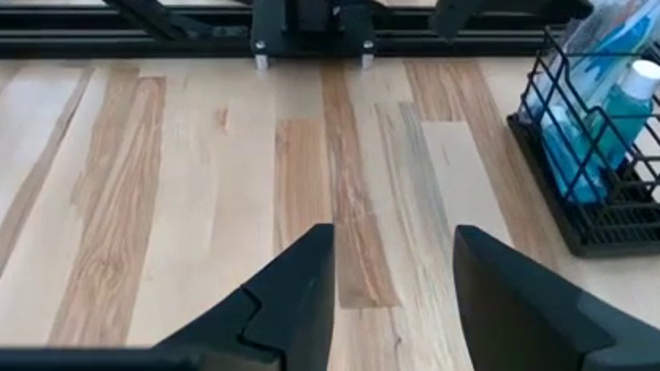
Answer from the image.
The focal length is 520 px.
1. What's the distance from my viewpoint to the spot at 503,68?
530 mm.
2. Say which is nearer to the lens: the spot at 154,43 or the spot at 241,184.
Looks like the spot at 241,184.
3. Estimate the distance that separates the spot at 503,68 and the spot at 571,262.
roughly 241 mm
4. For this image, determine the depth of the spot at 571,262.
I'd estimate 369 mm.
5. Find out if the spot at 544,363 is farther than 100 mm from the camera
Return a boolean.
false
